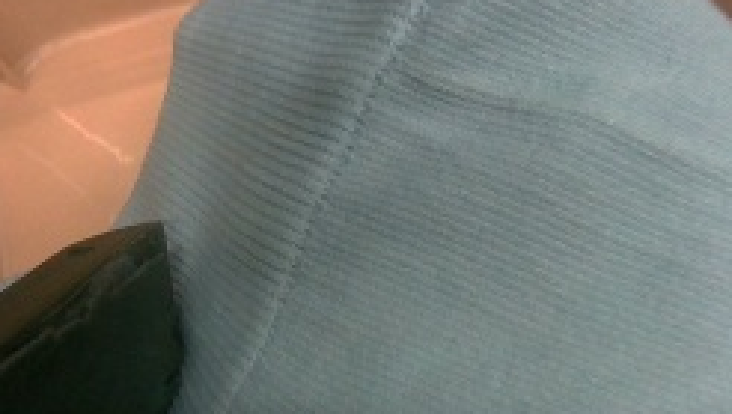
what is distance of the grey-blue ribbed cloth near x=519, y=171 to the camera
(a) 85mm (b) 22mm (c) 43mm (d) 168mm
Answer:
a
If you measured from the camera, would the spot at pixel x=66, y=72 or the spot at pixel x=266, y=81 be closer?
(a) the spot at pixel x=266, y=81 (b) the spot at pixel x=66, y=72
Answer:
a
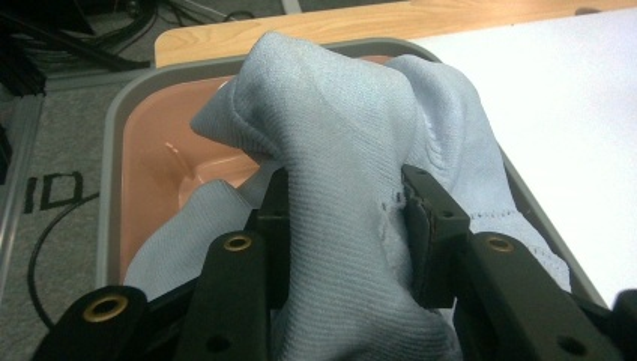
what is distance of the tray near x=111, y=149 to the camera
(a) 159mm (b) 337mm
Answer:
a
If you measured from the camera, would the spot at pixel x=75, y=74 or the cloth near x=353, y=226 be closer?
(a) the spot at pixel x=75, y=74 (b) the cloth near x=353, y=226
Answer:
b
